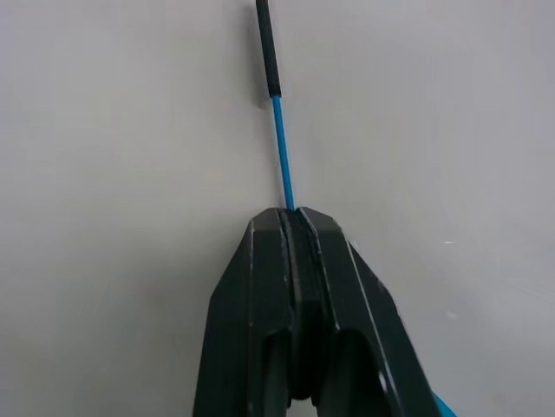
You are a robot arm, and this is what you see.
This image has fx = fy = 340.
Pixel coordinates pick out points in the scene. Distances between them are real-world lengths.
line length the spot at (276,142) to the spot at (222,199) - 24 millimeters.
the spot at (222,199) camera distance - 100 millimeters.
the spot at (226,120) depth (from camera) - 105 millimeters.
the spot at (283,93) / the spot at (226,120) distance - 20 millimeters.
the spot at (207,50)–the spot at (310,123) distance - 42 millimeters.
